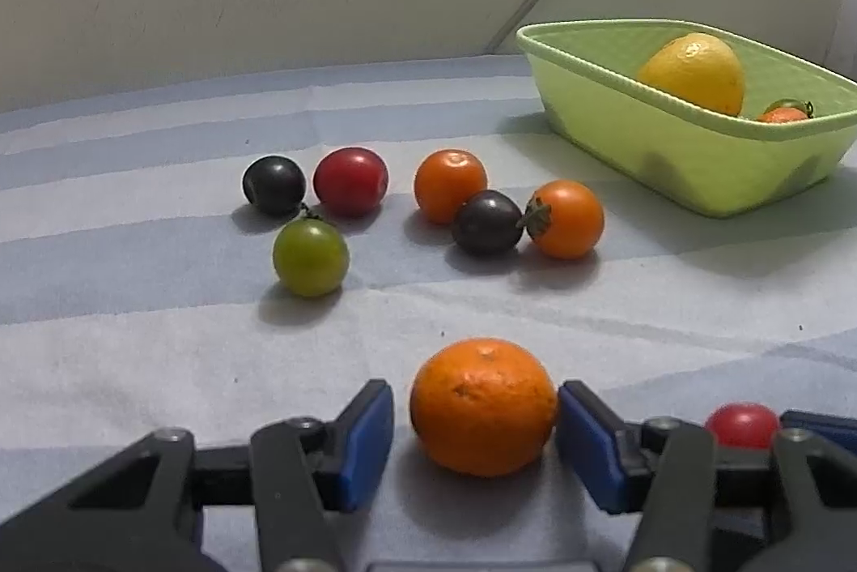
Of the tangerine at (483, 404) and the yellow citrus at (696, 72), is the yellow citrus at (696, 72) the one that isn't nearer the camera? Yes.
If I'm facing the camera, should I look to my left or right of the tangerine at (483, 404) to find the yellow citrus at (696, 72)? Left.
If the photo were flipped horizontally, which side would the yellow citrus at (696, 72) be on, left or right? Left.
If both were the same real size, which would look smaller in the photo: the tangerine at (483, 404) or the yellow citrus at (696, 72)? The yellow citrus.
